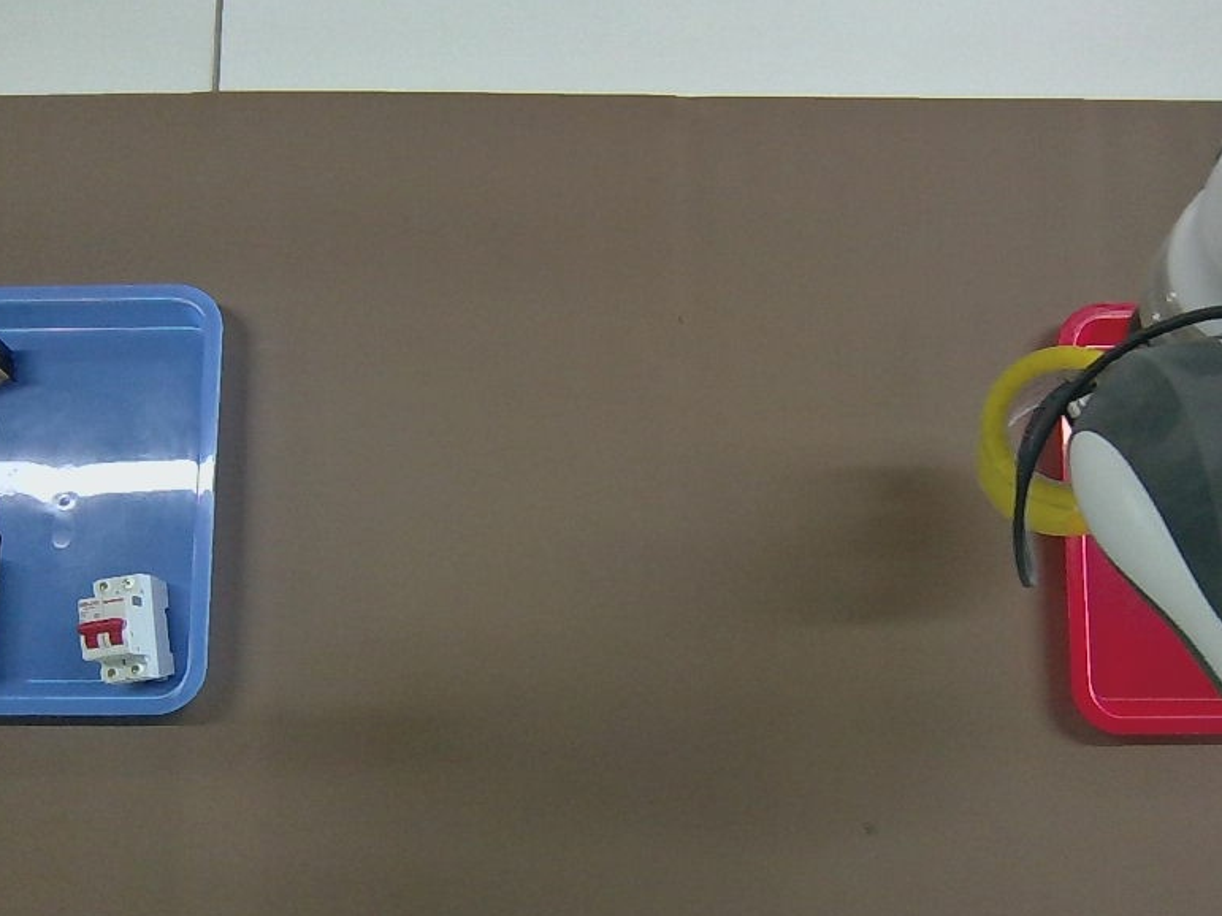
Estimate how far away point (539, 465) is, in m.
0.868
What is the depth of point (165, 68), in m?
0.907
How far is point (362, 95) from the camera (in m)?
0.899
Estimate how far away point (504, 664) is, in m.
0.847
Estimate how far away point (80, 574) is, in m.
0.848
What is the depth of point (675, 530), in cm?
85.6
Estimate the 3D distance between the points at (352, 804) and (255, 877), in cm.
8.9
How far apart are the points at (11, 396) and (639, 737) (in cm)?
56.9
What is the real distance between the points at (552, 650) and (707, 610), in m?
0.125
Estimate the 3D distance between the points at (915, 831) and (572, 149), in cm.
61.0
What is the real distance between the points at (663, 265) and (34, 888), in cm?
68.4
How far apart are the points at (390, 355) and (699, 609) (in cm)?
32.2
